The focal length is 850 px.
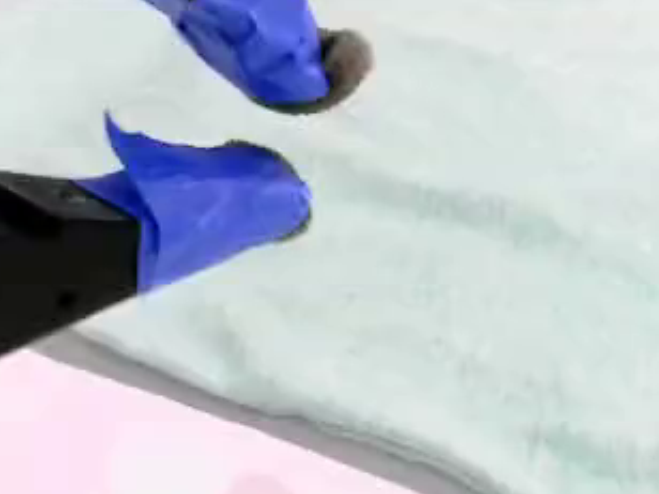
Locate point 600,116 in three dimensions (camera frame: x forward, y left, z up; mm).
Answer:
(325, -106, 51)

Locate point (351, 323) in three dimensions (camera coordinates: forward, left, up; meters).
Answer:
(0.262, -0.007, -0.024)

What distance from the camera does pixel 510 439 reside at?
0.225 meters

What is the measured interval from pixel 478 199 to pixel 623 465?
114 millimetres

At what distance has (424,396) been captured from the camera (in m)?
0.239

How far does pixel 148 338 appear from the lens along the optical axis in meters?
0.271

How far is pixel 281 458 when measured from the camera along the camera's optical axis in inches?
9.33

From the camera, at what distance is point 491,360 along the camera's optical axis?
244 millimetres

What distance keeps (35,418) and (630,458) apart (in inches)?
6.86

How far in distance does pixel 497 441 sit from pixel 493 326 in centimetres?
4.1

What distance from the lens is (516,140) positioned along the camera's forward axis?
0.322m

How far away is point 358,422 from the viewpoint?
0.779ft

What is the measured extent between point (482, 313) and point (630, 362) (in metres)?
0.046

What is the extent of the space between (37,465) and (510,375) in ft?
0.458

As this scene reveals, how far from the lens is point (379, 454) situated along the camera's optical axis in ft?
0.764

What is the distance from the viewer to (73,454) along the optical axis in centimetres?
24.9

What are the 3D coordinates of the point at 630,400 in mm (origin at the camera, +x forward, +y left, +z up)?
(227, -82, -42)

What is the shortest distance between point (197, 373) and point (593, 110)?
0.185 m
